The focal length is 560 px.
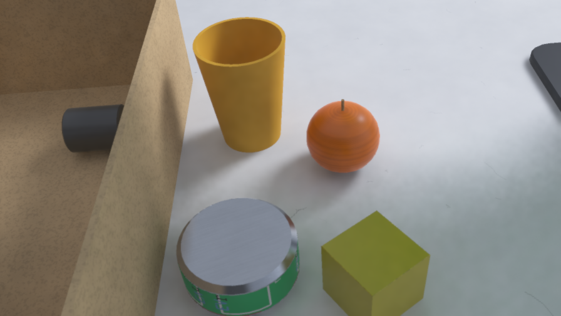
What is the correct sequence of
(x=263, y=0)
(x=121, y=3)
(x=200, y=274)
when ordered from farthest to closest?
(x=263, y=0) > (x=121, y=3) > (x=200, y=274)

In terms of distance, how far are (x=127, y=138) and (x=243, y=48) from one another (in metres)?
0.180

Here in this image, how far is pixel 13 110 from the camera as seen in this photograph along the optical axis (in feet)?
1.889

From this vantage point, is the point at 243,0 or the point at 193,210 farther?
the point at 243,0

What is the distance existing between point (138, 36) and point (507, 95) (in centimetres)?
36.4

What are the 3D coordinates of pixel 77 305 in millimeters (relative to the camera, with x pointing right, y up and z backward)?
(-95, -69, -261)

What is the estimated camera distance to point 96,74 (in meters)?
0.585

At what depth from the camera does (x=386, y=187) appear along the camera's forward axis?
1.510 ft

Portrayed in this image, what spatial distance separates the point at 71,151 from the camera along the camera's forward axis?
504mm

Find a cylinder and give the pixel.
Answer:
[91, 127]

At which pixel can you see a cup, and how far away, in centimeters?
[244, 84], 44.3 centimeters

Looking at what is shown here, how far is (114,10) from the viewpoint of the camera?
1.761 feet

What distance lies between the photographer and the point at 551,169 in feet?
1.510

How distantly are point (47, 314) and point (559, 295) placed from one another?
0.351m

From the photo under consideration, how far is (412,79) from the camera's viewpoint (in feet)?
1.859

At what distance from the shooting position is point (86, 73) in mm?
583

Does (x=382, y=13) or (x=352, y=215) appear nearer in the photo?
(x=352, y=215)

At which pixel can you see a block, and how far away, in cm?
(374,269), 34.4 cm

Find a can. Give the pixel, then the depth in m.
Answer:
[238,256], 0.375 m

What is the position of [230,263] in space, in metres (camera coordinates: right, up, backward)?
(-0.034, -0.070, -0.372)

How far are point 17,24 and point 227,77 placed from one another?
24.8cm
